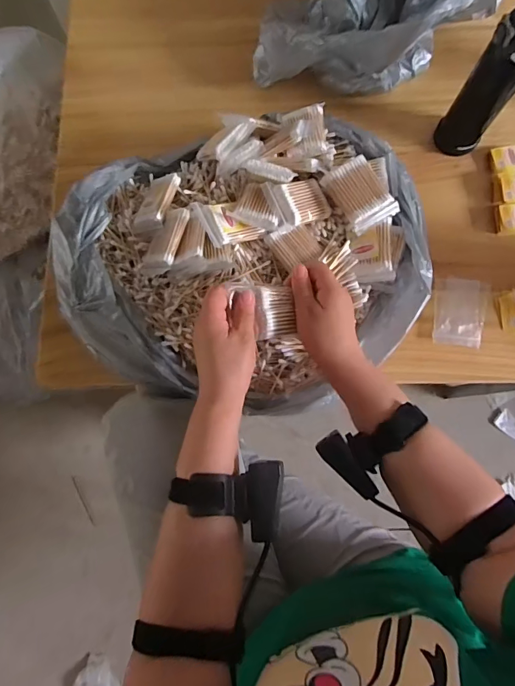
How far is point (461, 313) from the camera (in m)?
0.626
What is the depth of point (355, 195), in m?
0.533
